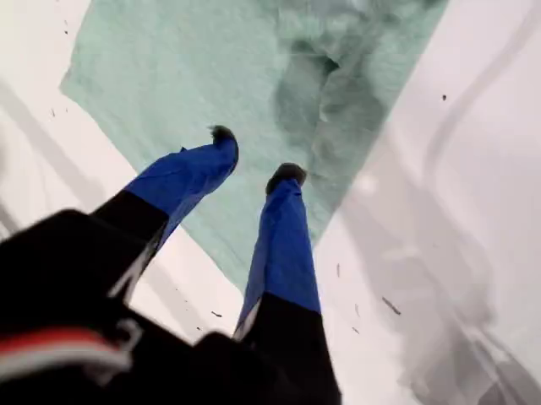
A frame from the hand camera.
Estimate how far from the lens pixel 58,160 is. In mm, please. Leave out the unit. 415
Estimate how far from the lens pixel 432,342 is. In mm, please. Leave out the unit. 275
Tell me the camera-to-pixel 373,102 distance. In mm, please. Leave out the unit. 232
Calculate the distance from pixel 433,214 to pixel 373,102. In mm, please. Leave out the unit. 74
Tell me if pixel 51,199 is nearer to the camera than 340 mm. no
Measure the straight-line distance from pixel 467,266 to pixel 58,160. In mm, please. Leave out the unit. 374
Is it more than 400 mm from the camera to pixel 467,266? no
